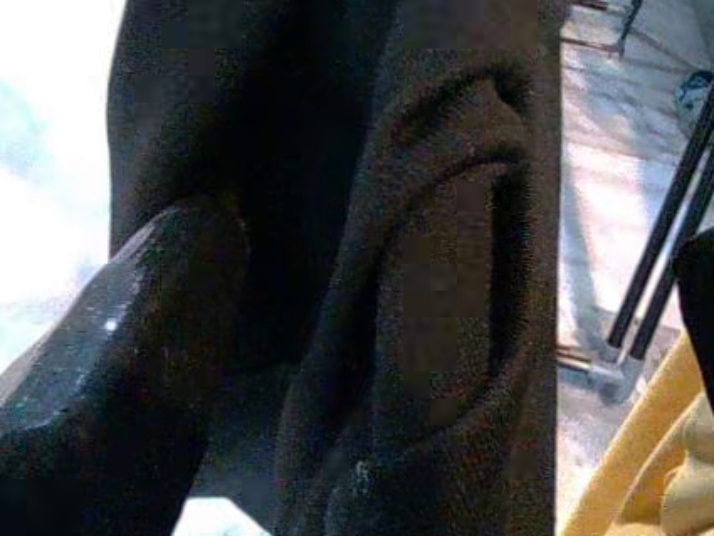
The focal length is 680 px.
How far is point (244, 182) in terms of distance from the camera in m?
0.108

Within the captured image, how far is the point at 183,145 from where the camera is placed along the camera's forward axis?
4.01 inches

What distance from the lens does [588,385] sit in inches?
32.50

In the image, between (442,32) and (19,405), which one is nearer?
(19,405)

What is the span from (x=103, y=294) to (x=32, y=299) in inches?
34.90

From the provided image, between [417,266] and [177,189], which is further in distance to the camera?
[177,189]

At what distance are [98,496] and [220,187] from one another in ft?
0.174

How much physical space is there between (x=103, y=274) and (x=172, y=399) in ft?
0.053

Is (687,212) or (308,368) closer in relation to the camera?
(308,368)

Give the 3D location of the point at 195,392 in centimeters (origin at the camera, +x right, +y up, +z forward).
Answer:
(-1.9, -1.4, 8.2)

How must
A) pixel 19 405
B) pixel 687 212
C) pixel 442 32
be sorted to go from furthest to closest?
pixel 687 212 → pixel 442 32 → pixel 19 405

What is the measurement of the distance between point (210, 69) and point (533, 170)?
1.93 inches

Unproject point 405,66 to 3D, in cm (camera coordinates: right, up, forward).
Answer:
(0.6, 2.5, 8.3)

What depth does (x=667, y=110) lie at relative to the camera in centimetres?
109.5

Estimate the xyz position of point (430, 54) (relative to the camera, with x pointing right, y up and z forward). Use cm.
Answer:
(0.9, 2.6, 8.3)

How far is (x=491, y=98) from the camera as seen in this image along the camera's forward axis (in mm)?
81

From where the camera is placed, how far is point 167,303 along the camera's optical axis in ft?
0.244

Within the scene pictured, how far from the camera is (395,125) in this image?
7.9 centimetres

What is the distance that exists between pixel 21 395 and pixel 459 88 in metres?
0.056

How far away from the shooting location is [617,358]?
793 millimetres

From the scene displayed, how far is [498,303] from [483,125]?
21 millimetres

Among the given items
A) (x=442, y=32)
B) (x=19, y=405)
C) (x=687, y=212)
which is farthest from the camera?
(x=687, y=212)

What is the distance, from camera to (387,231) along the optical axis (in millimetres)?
78
